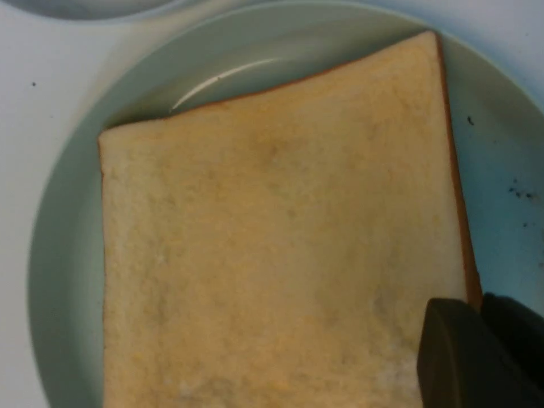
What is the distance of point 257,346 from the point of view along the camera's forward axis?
0.133 metres

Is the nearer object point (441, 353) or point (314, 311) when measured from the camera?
point (441, 353)

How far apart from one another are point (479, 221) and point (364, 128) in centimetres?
5.2

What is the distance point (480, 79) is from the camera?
0.149 metres

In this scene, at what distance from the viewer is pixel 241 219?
5.46 inches

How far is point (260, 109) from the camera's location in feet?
0.461

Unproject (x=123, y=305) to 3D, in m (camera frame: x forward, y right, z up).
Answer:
(0.143, -0.042, -0.029)

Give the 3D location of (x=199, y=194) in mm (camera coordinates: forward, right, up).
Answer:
(143, -20, 3)

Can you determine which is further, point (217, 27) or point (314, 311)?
point (217, 27)

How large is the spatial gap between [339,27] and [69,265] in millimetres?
127

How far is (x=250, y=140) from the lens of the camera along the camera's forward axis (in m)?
0.141

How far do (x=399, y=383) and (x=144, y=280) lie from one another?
0.073 meters

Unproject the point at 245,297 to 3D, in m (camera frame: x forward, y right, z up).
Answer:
(0.135, -0.007, -0.025)

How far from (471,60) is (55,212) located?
0.150m

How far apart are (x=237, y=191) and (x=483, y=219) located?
0.076m

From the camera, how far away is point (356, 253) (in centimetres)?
12.9

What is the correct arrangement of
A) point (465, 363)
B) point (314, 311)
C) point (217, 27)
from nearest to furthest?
point (465, 363), point (314, 311), point (217, 27)

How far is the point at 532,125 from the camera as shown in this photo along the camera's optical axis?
0.476 feet

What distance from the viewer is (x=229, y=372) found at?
0.136 meters

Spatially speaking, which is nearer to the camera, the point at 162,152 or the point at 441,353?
the point at 441,353

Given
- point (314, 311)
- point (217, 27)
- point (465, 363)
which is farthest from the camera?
point (217, 27)

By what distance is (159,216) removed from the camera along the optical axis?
14.5 centimetres

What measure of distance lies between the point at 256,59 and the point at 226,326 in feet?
0.306
